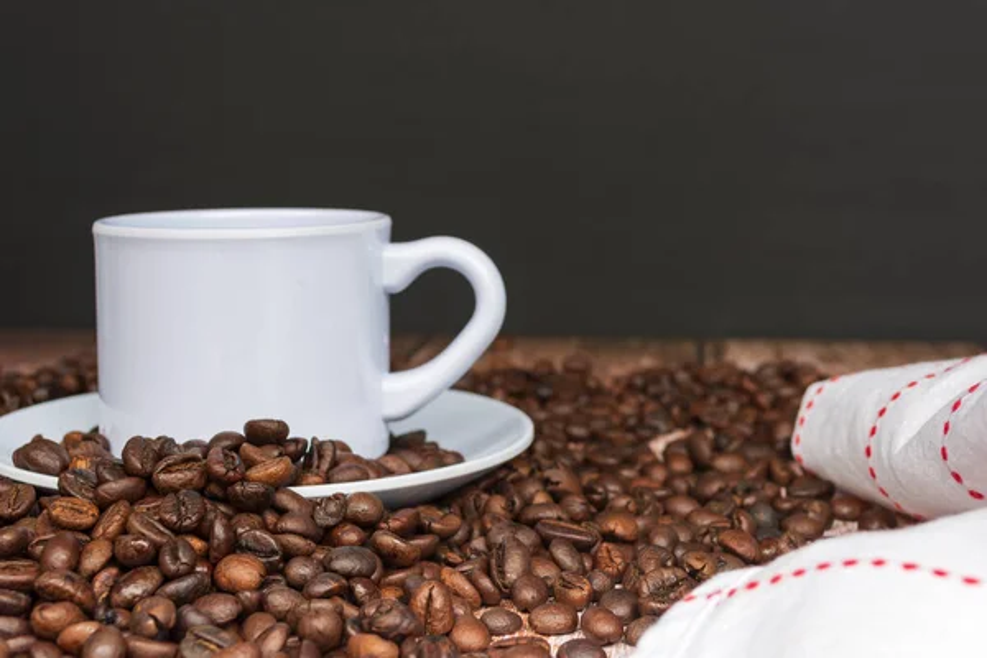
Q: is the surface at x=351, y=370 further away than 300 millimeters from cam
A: yes
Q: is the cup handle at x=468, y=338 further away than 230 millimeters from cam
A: yes
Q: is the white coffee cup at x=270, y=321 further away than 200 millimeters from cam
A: yes
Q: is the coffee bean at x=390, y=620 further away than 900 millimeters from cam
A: no
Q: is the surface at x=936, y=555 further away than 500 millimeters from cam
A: no
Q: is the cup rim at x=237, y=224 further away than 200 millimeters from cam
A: yes
